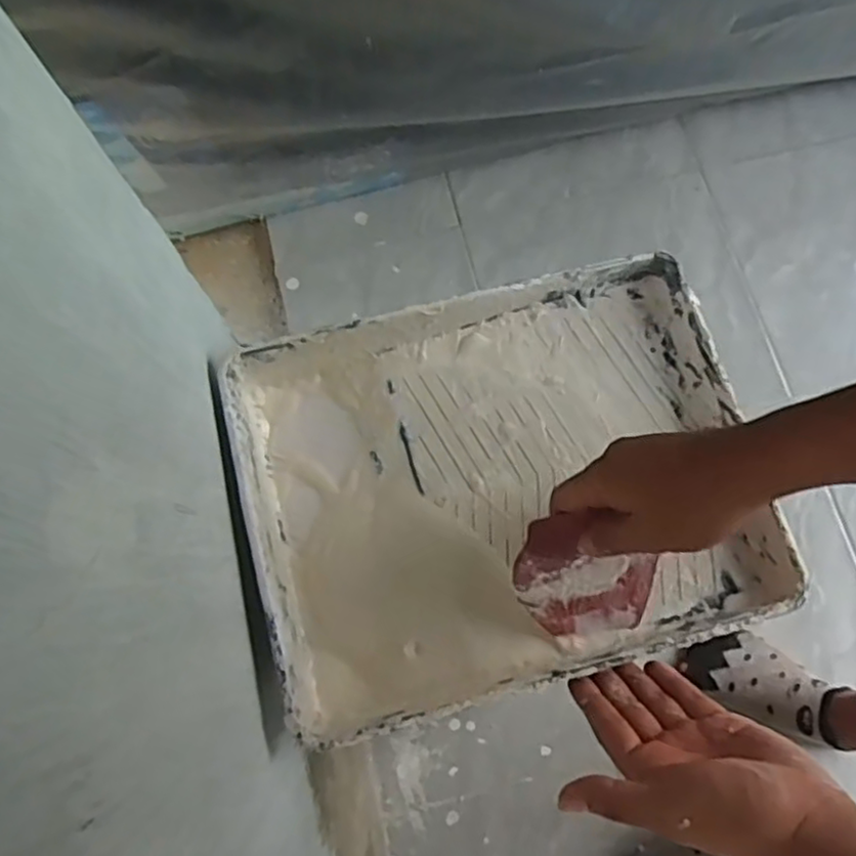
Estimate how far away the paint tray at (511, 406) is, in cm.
51.6
